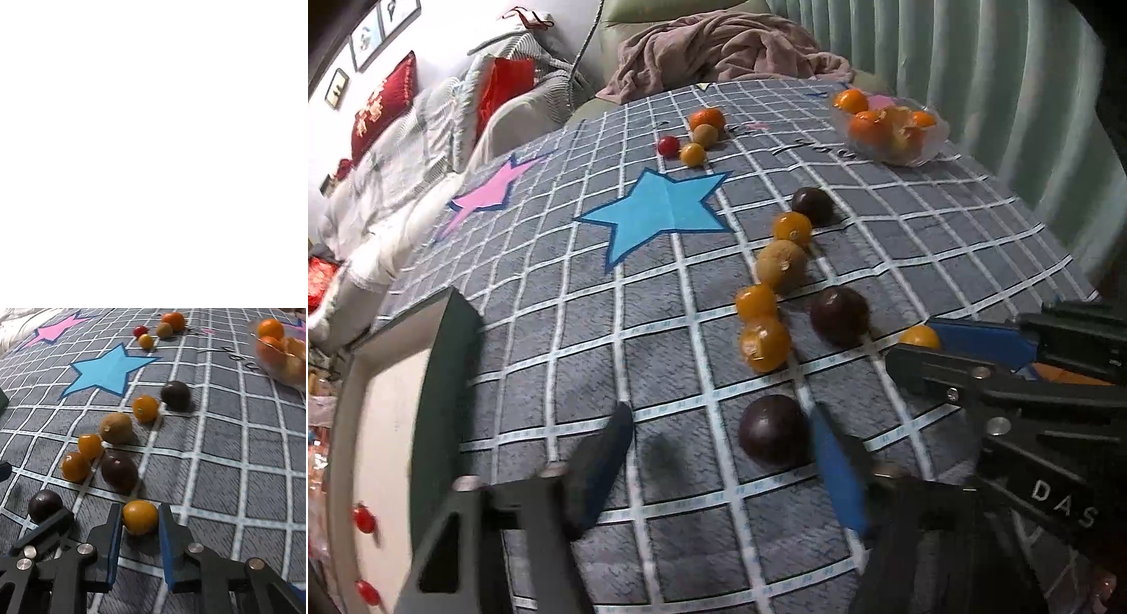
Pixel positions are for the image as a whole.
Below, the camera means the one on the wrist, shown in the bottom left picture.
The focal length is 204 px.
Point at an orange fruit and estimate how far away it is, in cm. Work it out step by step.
Position in the image: (140, 517)
Edge pixels: (140, 499), (140, 536)
Size in pixels = 536 - 499 = 37 px
Real size ≈ 2.1 cm
Depth = focal length · real size / size in pixels = 204 · 2.1 / 37 = 11.6 cm
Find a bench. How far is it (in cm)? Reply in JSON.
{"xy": [259, 472], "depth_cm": 13.2}
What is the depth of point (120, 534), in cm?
10.2
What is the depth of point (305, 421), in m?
0.15
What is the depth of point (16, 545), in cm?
8.8
